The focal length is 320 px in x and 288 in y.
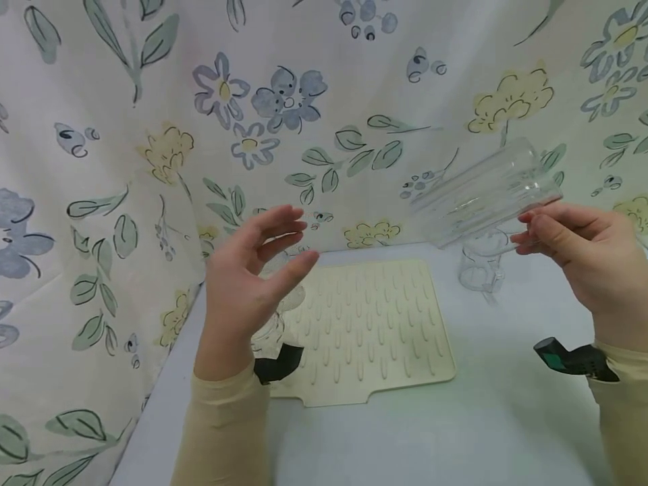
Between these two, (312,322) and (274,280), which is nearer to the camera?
(274,280)

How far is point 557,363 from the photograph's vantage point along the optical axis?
1.004 ft

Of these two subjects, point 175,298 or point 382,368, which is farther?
point 175,298

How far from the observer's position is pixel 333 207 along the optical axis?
2.206 ft

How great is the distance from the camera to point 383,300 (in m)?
0.637

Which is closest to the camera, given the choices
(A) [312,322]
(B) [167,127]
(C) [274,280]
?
(C) [274,280]

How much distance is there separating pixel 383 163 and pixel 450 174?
5.09 inches

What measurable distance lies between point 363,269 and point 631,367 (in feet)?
1.639

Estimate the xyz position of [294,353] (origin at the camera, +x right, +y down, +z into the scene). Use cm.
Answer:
(-3.4, 14.9, 39.0)

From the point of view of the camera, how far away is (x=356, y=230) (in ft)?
2.383

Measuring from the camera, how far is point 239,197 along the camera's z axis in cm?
65.5

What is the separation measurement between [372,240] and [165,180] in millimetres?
433

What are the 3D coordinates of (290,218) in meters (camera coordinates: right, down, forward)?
(-0.037, -0.031, 0.371)

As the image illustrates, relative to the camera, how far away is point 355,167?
0.590 meters

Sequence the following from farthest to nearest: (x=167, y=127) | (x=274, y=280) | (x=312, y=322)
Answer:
(x=312, y=322)
(x=167, y=127)
(x=274, y=280)

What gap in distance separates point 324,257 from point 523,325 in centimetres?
45.3

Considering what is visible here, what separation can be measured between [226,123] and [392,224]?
387 millimetres

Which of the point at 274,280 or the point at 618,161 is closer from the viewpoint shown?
the point at 274,280

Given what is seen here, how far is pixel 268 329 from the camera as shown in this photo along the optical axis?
495 mm

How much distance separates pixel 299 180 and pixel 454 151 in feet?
0.976

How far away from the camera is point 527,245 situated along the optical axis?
31.3cm

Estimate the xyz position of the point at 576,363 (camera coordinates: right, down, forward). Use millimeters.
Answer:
(264, 141, 298)

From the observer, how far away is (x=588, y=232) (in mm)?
289
